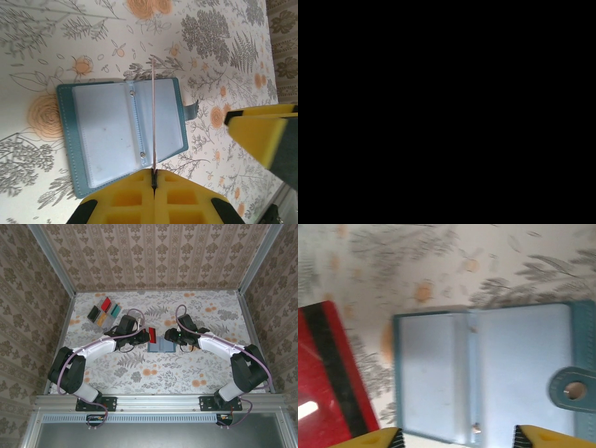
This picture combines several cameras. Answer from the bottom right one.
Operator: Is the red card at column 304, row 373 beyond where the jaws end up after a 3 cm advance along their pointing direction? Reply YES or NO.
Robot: YES
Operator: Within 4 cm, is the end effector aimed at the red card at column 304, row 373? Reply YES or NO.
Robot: NO
